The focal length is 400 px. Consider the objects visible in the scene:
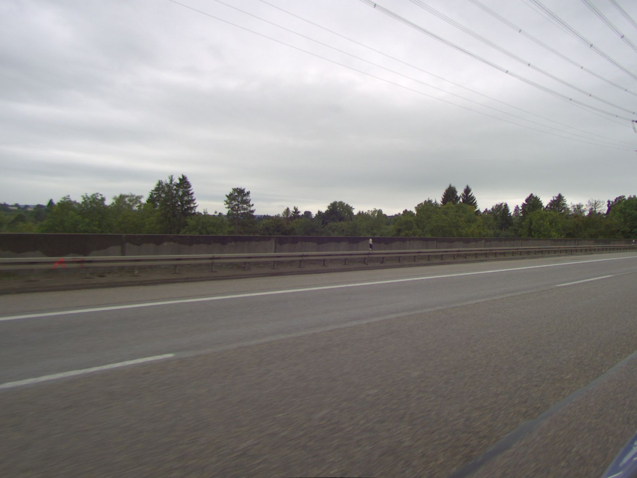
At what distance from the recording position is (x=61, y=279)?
11848 mm

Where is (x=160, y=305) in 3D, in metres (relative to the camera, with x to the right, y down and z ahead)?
(-3.28, 1.33, 8.36)

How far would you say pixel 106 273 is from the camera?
42.8 feet

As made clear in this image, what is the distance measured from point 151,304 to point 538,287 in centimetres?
1065

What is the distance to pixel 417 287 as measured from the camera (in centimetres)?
1122

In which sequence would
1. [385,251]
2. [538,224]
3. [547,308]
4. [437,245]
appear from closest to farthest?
[547,308] → [385,251] → [437,245] → [538,224]

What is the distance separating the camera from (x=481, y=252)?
28.0 metres

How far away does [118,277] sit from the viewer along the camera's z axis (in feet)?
40.9

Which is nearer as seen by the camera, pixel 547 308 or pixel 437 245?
pixel 547 308

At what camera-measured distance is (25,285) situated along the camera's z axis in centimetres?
1077

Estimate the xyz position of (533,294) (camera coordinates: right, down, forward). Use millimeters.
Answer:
(5622, 1381, 10145)

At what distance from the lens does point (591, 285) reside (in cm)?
1220

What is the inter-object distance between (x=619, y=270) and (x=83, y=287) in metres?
21.1

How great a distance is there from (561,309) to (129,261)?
39.3 ft

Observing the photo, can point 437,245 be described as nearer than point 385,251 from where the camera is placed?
No

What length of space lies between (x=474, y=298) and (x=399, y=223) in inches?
2382

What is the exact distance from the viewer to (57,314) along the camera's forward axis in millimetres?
7357

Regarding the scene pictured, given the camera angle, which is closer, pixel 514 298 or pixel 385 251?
pixel 514 298

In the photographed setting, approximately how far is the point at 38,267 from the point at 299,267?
8.90m

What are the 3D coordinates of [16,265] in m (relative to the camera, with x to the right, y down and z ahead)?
(-8.14, 0.68, 10.96)

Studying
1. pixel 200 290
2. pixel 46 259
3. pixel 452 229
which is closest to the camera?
pixel 200 290

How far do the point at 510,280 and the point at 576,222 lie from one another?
7159cm

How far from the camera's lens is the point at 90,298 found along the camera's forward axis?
30.4ft
